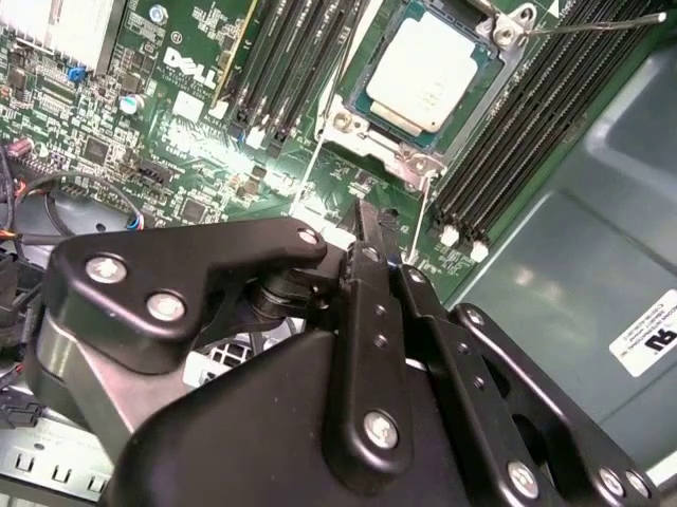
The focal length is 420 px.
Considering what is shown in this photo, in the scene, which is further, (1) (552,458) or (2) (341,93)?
(2) (341,93)

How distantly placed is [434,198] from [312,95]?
0.086m

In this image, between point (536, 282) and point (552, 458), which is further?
point (536, 282)

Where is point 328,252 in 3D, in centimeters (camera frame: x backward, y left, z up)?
(-12.6, 0.3, 0.0)

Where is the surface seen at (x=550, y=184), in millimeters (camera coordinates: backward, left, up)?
(-227, -116, 37)

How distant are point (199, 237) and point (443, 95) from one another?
0.509ft

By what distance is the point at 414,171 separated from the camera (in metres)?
0.219

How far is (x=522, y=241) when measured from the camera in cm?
23.0

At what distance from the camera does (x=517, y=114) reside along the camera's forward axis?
21.2 centimetres

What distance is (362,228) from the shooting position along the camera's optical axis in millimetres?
147

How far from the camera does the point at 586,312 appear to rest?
17.0 centimetres

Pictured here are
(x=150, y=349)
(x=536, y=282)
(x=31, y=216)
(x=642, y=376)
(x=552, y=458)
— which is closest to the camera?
(x=150, y=349)

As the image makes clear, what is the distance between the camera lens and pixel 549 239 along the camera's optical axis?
210mm

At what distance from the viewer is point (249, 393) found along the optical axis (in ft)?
0.216

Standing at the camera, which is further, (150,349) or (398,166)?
(398,166)

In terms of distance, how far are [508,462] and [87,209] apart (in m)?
0.264

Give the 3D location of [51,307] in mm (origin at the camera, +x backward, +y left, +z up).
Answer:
(-67, 47, -9)

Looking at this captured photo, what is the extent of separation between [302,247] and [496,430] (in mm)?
61

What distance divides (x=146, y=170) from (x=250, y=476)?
0.202 metres

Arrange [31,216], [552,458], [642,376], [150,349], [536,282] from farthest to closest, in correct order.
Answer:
1. [31,216]
2. [536,282]
3. [642,376]
4. [552,458]
5. [150,349]

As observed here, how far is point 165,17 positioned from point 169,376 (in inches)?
7.30

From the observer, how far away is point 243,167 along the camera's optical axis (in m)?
0.227

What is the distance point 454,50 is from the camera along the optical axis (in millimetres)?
192
